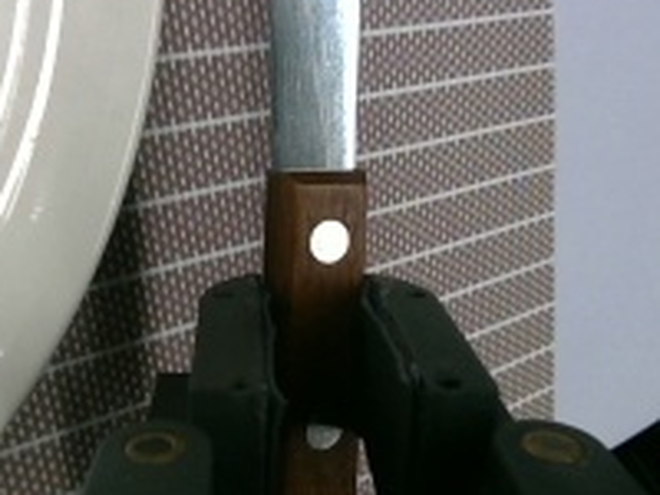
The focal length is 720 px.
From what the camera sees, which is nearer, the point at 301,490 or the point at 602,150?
the point at 301,490

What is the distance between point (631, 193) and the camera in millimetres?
219

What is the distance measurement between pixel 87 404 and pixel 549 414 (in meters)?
0.137

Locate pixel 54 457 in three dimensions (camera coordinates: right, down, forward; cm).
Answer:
(-5.1, 3.9, 12.6)

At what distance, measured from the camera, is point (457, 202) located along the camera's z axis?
0.177 meters

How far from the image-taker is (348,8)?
0.093 m

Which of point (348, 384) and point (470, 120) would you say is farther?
point (470, 120)

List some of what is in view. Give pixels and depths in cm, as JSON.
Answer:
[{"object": "steel blade", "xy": [315, 252], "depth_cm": 9.0}]

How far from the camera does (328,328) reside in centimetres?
9.1

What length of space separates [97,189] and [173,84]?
4.9 centimetres

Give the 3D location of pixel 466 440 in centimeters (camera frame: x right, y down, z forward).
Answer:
(1.4, 2.0, 7.4)

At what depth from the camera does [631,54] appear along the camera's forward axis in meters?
0.209

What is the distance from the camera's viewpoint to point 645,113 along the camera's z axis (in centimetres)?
21.6

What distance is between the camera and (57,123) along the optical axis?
86 mm

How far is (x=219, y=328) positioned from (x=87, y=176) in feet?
0.084

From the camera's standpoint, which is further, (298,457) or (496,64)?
(496,64)

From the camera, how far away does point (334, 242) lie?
0.297ft
